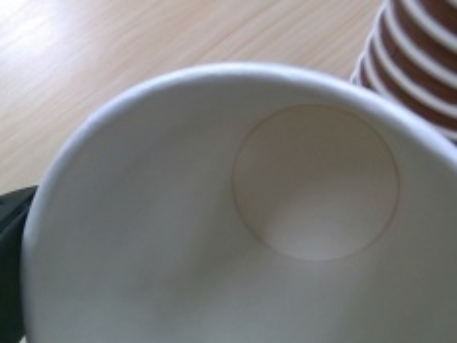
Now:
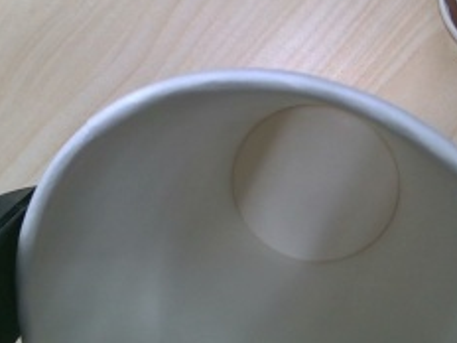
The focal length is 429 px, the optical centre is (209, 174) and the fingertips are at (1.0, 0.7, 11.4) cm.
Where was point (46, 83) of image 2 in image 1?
[4, 173]
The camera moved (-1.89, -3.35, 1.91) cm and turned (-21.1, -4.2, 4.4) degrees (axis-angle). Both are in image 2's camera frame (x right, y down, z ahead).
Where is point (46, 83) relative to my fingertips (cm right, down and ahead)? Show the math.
Match in image 1: (4, 173)
Lens distortion: small
With the camera's turn undone = (4, 173) rotated by (21.1, 4.2, -4.4) degrees = (24, 26)
Parallax in y = 26 - 83 = -57 px
Pixels from centre = 26 - 174 = -148 px
Depth = (focal length * move down - pixels from centre * move ahead) / parallax = (429 * (-3.35) - (-148) * 1.91) / (-57) = (-1437.15 - (-282.68)) / (-57) = -1154.47 / (-57) = 20.3 cm
Right of the camera = (x - centre x) * depth / focal length = (46 - 209) * 20.3 / 429 = -7.7 cm
Down from the camera = (y - centre y) * depth / focal length = (83 - 174) * 20.3 / 429 = -4.3 cm
From the fingertips = (right, down, depth) - fingertips = (-7.7, -4.3, 20.3) - (1.0, 0.7, 11.4) = (-8.7, -5.0, 8.9) cm
Between the fingers? no
